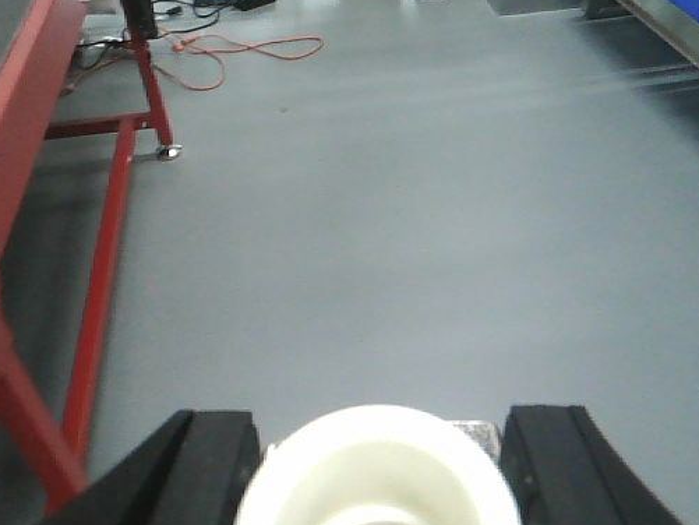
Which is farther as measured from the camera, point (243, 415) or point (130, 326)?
point (130, 326)

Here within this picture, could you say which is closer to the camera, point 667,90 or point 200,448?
point 200,448

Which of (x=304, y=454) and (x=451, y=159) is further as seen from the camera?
(x=451, y=159)

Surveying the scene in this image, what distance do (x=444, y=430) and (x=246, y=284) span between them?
5.358 feet

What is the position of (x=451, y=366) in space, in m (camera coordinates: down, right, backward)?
(0.233, 0.228, -1.540)

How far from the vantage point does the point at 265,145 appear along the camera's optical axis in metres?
2.195

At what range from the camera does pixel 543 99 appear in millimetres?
2344

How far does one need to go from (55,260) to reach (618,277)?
1.454m

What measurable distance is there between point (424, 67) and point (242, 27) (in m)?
0.807

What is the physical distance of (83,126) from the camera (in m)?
2.056

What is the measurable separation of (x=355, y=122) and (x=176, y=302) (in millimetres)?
916

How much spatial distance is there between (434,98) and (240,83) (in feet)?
2.297

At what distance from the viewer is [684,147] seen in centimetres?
211.6

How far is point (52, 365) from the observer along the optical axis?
1.593 m

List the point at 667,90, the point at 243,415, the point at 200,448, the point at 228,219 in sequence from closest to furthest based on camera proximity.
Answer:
the point at 200,448, the point at 243,415, the point at 228,219, the point at 667,90

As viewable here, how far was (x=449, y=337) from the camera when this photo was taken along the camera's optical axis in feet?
5.253

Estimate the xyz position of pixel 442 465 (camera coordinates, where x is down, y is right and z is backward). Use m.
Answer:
(0.039, 0.018, -0.132)

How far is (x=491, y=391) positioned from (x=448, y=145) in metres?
0.936

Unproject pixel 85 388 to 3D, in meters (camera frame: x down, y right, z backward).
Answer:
(0.242, -0.505, -1.345)

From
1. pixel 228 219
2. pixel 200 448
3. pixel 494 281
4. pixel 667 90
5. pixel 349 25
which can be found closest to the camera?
pixel 200 448

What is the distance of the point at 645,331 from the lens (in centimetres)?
159.4

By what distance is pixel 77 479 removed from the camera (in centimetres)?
99.0

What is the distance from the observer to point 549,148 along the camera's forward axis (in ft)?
6.997
